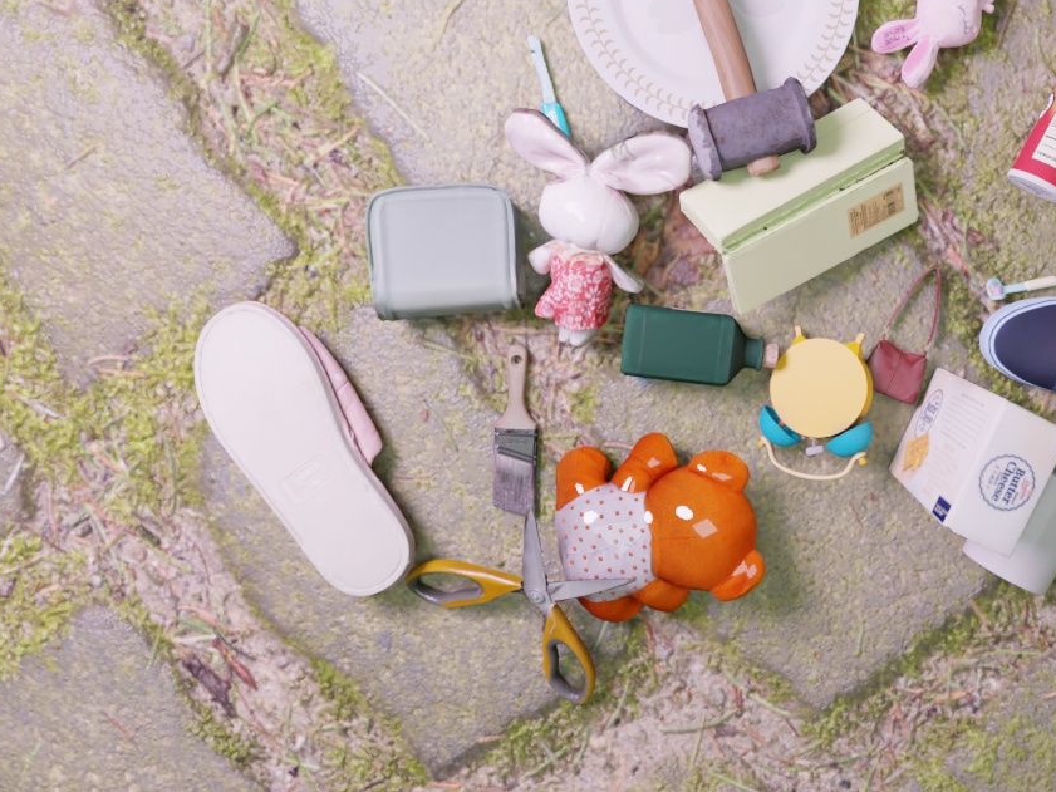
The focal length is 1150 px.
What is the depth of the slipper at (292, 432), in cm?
98.1
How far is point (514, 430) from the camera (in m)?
1.000
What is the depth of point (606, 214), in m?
0.905
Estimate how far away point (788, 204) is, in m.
0.919
